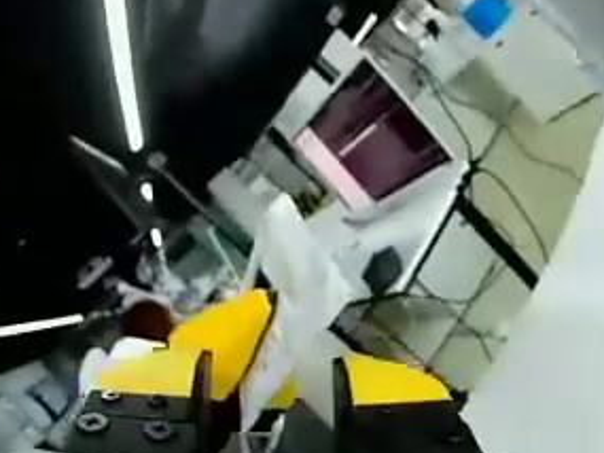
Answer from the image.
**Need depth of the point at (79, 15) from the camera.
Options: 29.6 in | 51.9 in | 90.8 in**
90.8 in

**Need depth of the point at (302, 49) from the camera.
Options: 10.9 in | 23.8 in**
23.8 in

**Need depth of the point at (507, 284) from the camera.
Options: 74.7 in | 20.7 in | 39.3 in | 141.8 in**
74.7 in

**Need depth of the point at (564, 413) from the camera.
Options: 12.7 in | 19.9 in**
12.7 in

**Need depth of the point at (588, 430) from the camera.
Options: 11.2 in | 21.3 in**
11.2 in

